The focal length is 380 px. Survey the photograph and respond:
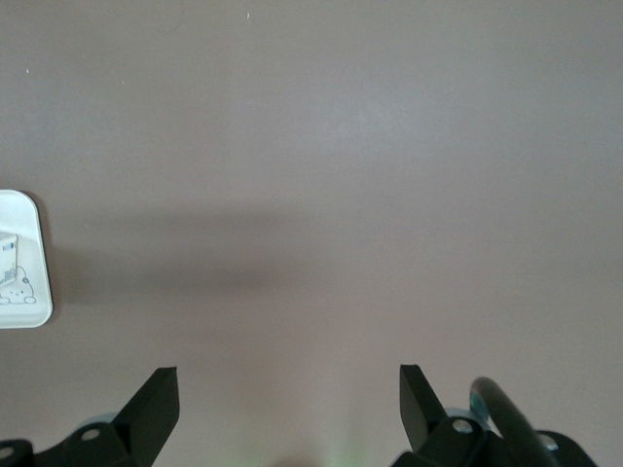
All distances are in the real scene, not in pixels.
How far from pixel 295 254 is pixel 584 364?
0.53 meters

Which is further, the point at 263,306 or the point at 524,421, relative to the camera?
the point at 263,306

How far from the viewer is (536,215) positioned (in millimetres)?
590

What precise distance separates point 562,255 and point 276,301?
467 millimetres

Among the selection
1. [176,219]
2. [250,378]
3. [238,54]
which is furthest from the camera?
[250,378]

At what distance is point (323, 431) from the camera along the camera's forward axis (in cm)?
65.9

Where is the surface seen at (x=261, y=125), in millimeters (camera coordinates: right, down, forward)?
(-78, -163, 557)

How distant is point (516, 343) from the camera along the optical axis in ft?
2.08

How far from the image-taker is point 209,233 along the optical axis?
58.7 centimetres

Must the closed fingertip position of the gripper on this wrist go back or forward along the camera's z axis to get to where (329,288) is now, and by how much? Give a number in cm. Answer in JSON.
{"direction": "forward", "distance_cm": 44.4}

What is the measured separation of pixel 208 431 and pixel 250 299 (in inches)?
10.19

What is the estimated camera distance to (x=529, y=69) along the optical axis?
547 millimetres

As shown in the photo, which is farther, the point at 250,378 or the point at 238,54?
the point at 250,378

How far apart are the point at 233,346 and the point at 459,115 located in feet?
1.68

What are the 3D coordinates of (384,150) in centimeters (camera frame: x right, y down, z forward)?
(10.5, -12.8, 56.7)

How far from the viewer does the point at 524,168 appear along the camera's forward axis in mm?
575

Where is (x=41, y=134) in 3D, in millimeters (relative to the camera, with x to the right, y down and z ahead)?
(-404, -149, 553)

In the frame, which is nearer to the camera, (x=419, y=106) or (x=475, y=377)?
(x=419, y=106)

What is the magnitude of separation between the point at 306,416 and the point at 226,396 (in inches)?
5.61

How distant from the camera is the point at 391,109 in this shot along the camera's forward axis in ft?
1.82

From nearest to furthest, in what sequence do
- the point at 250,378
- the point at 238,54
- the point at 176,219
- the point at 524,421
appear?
the point at 524,421 < the point at 238,54 < the point at 176,219 < the point at 250,378

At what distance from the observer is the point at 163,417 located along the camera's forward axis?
0.13m

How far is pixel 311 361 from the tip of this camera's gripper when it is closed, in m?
0.49

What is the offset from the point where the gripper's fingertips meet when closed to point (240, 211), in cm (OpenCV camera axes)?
(-10.2, -9.6, 41.7)

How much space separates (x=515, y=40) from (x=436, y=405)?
1.955 ft

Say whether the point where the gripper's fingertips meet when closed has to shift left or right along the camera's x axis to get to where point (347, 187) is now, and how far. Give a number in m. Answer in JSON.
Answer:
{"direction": "right", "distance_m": 0.061}

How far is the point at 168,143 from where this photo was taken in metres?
0.56
